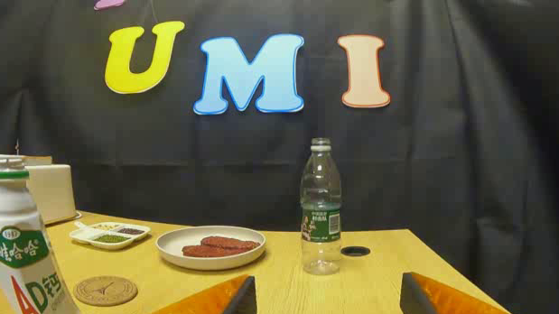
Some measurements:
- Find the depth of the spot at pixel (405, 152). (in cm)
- 86.4 centimetres
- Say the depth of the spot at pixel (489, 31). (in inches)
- 23.5 inches
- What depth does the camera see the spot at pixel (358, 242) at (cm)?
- 54.8 centimetres
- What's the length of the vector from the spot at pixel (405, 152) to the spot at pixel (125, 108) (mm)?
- 972 millimetres
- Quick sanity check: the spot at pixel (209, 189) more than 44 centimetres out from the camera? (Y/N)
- Y
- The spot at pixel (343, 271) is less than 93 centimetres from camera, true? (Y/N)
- Y
